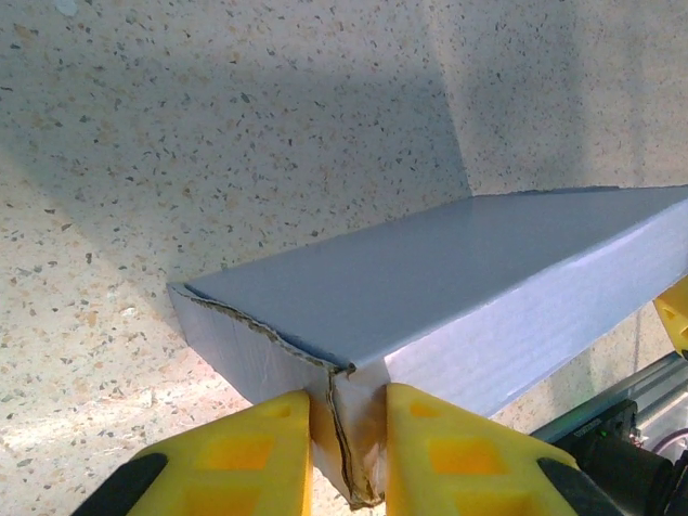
Q1. Tell me how far into the scene the surface at column 687, row 299 sits, measured from the camera. Answer in m. No need to be exact.
A1. 0.20 meters.

Q2. Tell me how far into the scene the surface at column 213, row 14 sits, measured from the camera. Answer in m. No need to be exact.
A2. 0.18 meters.

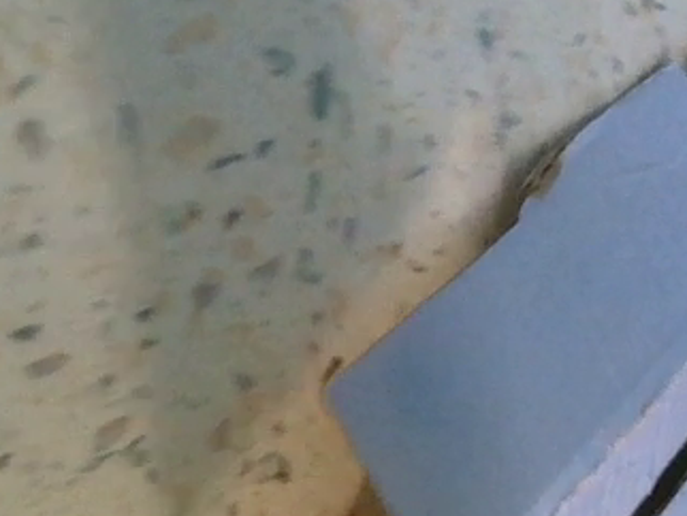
Q3. Tell me how far into the scene the surface at column 165, row 150 sits, measured from the camera. Answer in m. No need to be exact.
A3. 0.07 meters.

Q4. Tell me how far into the scene the surface at column 156, row 190 sits, measured from the camera. Answer in m. No need to be exact.
A4. 0.07 meters.

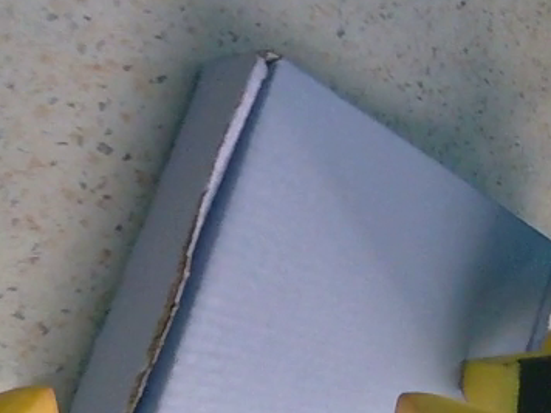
Q5. Tell me how far into the scene the surface at column 42, row 234 sits, measured from the camera. Answer in m. No need to be exact.
A5. 0.17 meters.

Q6. Tell me how far into the scene the surface at column 444, row 174 sits, measured from the camera. Answer in m. No need to be exact.
A6. 0.23 meters.

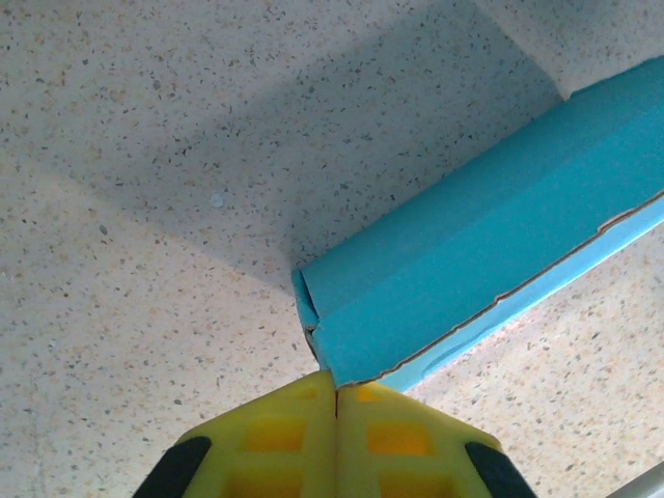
Q7. Tell me how far into the scene the surface at column 133, row 100 sits, measured from the camera. Answer in m. No need to be exact.
A7. 0.22 meters.

Q8. Tell me how far into the scene the surface at column 361, row 387 sits, measured from the camera. Answer in m. No need to be exact.
A8. 0.08 meters.

